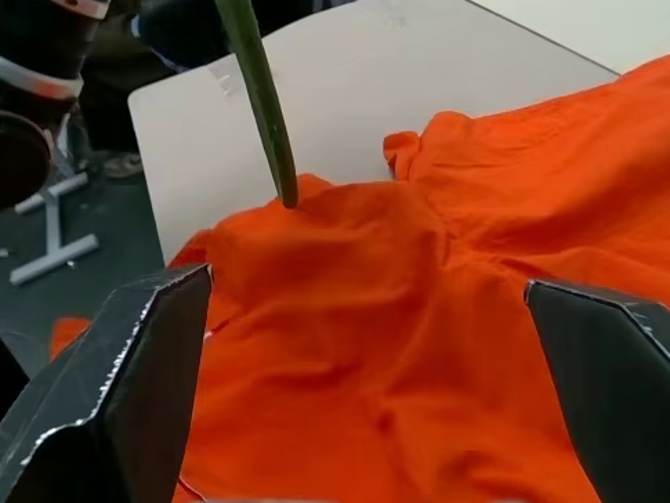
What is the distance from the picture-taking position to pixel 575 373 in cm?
8.5

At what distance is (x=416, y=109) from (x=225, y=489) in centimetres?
32.7

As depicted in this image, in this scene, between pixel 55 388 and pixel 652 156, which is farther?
pixel 652 156

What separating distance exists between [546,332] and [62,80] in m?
0.31

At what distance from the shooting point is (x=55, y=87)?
0.31 meters

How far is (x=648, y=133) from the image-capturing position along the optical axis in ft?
1.05

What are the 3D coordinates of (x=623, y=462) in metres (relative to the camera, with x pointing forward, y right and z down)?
(0.072, 0.038, 0.028)

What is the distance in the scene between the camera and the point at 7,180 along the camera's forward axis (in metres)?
0.31

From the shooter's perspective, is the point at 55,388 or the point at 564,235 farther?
the point at 564,235

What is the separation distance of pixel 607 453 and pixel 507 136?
13.14 inches

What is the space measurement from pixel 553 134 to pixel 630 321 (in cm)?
32.8

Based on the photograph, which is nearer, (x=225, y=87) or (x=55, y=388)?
(x=55, y=388)

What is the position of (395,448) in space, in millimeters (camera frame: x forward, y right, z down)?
(238, 26, 86)

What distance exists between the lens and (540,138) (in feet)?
1.22

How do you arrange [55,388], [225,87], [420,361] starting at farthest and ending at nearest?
1. [225,87]
2. [420,361]
3. [55,388]

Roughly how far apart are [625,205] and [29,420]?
313mm

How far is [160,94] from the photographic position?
0.59 m

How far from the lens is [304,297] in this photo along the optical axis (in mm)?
309

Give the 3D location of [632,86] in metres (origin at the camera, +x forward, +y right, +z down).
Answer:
(0.374, 0.204, -0.113)

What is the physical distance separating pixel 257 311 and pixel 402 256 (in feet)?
0.31

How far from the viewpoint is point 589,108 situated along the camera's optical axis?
1.247 ft

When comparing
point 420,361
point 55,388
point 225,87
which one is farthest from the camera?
point 225,87

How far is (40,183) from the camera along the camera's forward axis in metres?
0.33
